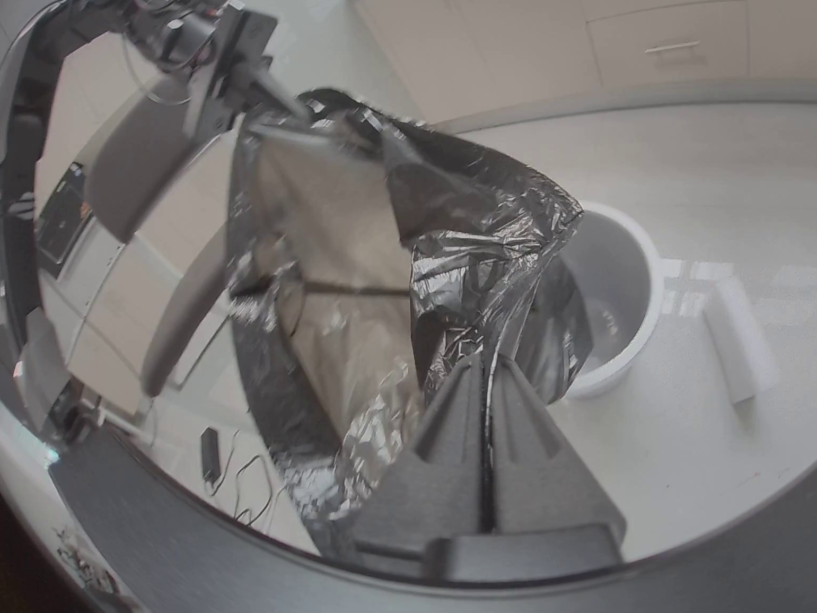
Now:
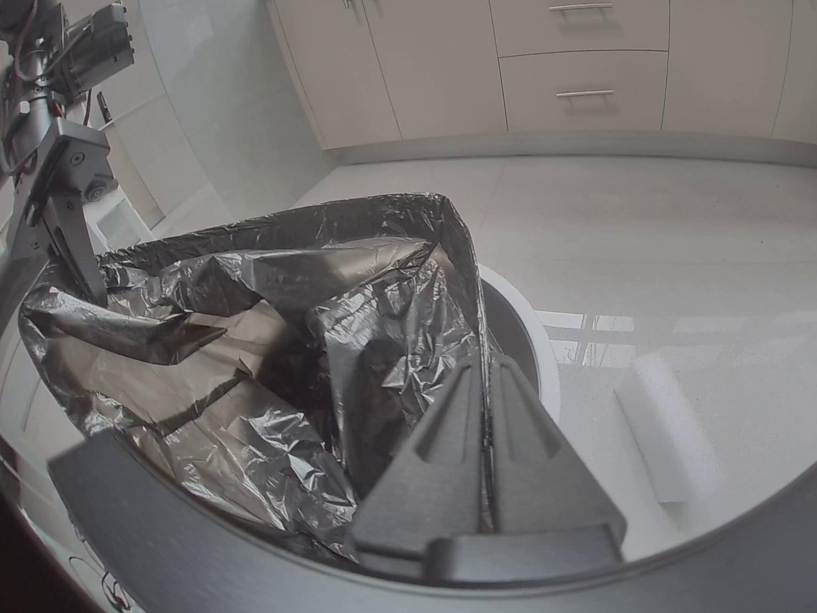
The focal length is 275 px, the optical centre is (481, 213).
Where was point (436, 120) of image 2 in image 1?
[534, 85]
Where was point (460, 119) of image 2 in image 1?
[557, 82]
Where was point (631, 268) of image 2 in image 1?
[721, 211]
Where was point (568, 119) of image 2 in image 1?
[658, 72]
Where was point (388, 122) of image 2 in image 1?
[490, 92]
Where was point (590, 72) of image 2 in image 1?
[674, 27]
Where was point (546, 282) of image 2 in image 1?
[649, 224]
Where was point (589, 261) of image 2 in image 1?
[685, 205]
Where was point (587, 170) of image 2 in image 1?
[680, 120]
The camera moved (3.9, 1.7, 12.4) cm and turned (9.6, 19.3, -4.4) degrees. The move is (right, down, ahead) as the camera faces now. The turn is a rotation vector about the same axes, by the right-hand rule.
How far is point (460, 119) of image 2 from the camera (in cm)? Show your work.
Match in image 1: (557, 82)
Lens distortion: too large to triangulate
Estimated depth ≈ 83.1 cm
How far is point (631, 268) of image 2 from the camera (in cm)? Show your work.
Match in image 1: (721, 211)
Lens distortion: too large to triangulate
Estimated depth ≈ 48.0 cm
